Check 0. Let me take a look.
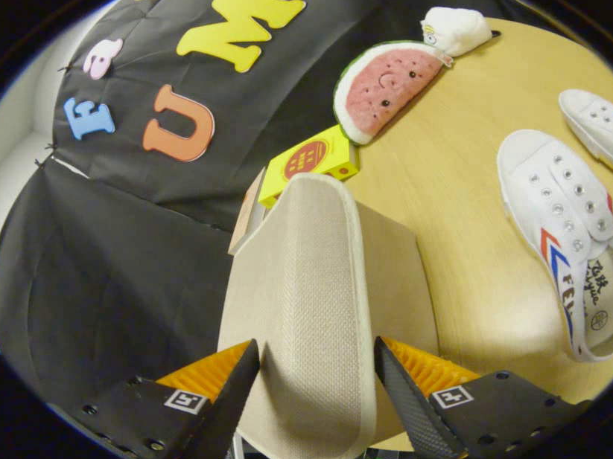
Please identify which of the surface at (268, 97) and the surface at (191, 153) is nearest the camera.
the surface at (268, 97)

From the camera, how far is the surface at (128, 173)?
89.3cm

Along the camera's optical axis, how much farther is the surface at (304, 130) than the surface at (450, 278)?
52.1cm

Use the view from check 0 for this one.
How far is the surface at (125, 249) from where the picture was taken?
82.7cm

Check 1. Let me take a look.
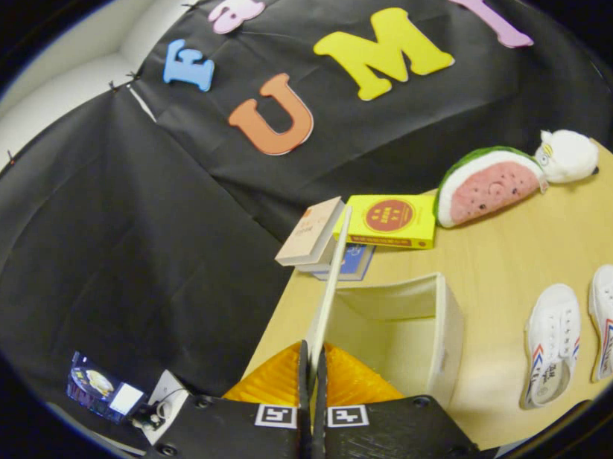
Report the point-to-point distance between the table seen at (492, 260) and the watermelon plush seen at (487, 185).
18.6cm

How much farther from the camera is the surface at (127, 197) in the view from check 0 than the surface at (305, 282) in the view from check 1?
14.8cm

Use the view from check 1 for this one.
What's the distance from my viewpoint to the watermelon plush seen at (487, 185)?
40.4cm

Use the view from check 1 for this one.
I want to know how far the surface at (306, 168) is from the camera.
91.5cm

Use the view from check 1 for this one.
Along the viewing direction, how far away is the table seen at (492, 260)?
37.2cm

